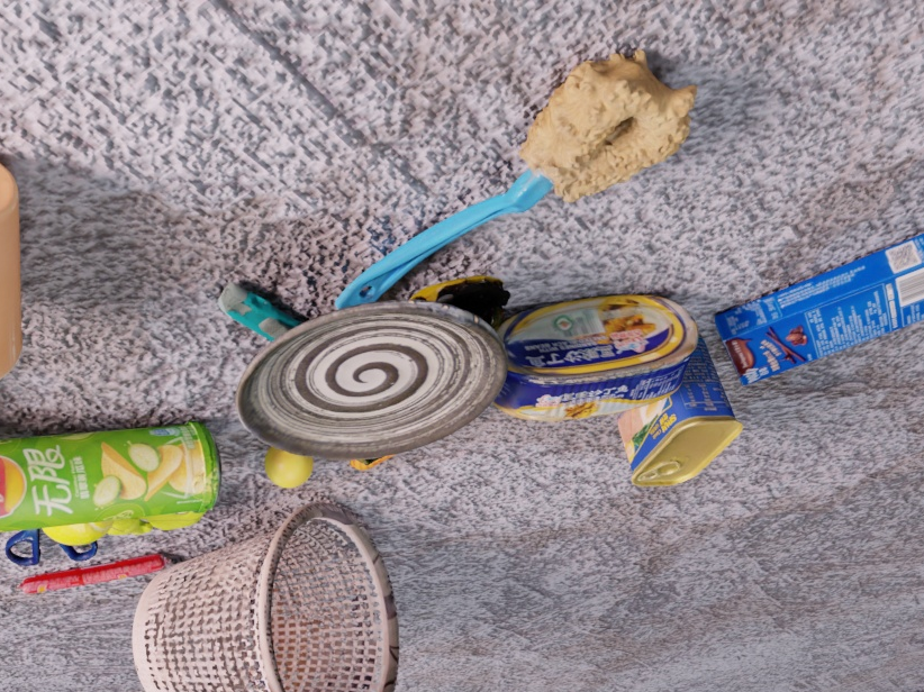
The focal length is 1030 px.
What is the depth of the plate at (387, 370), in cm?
67.2
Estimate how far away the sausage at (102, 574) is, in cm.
101.0
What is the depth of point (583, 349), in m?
0.712
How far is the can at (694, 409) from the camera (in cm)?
81.4
